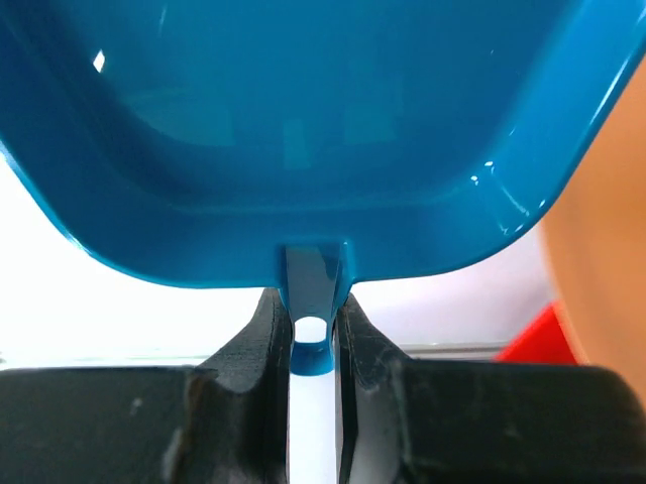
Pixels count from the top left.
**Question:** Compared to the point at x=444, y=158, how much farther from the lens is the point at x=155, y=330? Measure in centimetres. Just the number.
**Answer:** 56.4

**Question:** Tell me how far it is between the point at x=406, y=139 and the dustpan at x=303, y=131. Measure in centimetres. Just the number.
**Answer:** 2.7

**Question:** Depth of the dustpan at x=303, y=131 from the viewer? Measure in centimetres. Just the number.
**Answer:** 10.3

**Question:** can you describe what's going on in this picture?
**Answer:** a gripper is holding a glossy blue dustpan-like object by its short handle. behind it there's a bright white surface, with a blurry orange shape and a bit of red on the right.

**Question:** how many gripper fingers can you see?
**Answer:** there are two gripper fingers.

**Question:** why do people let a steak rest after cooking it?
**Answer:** resting helps the meat hold on to its juices when you cut it.

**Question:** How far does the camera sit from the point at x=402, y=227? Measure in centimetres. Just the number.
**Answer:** 11.4

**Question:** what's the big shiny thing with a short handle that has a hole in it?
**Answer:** looks like a blue dustpan

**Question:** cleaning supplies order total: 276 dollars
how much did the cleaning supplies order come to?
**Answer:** 276 dollars

